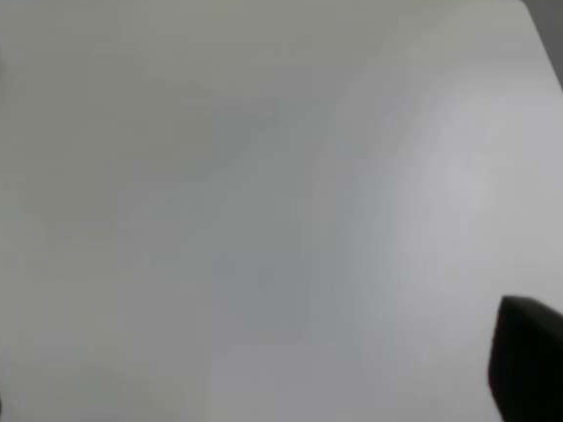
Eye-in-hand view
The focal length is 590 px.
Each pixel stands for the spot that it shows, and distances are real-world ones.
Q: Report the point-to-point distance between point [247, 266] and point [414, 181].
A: 14.4 cm
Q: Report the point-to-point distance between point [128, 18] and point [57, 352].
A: 33.2 cm
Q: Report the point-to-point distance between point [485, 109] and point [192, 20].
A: 27.8 cm
